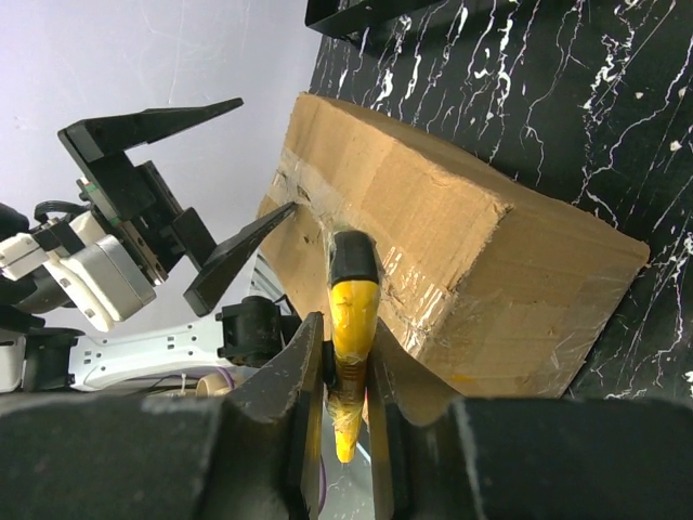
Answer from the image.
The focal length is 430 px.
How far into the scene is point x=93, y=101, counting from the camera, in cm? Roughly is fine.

That's 65 centimeters.

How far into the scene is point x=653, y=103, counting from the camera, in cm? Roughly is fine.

That's 30 centimeters.

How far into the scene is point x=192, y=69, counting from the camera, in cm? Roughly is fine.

That's 70 centimeters.

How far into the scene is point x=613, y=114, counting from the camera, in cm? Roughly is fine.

That's 32 centimeters.

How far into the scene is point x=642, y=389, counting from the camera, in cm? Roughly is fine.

That's 29 centimeters.

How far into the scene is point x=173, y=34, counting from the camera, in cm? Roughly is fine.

That's 67 centimeters.

